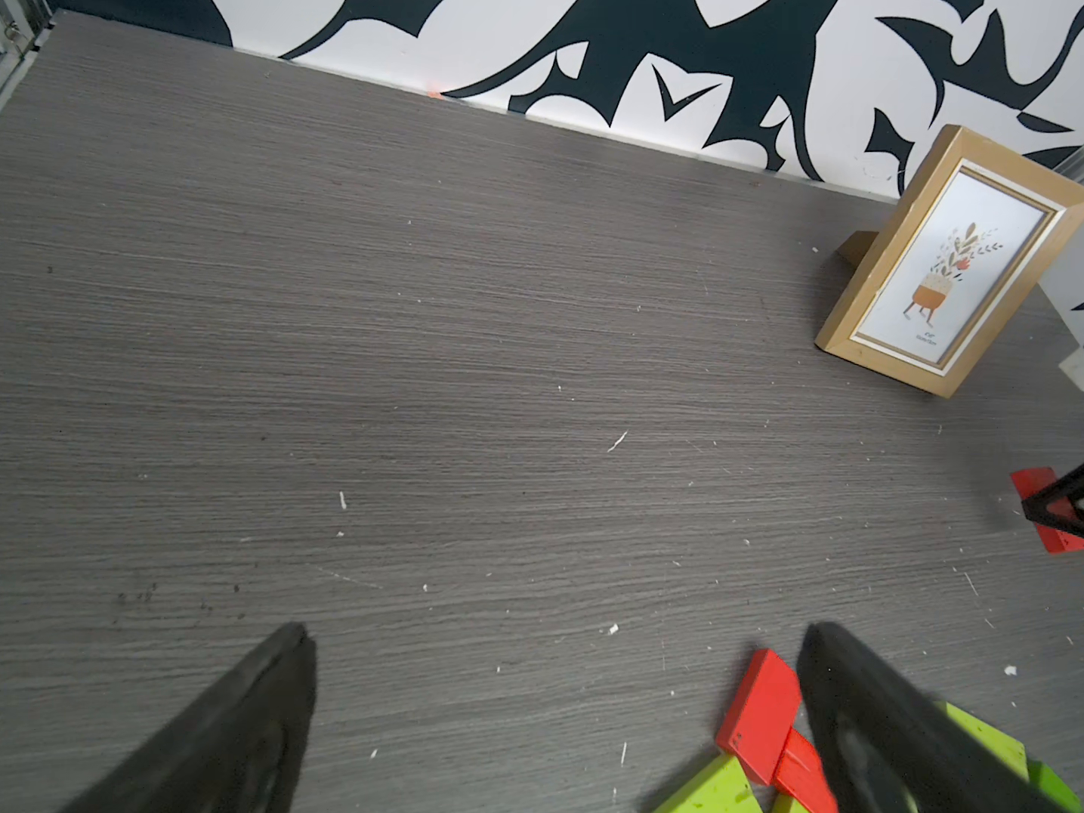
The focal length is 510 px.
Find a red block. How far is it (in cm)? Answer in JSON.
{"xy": [757, 706], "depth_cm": 29.4}
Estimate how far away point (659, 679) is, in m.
0.300
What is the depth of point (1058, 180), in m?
0.407
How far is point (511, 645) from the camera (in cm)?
28.5
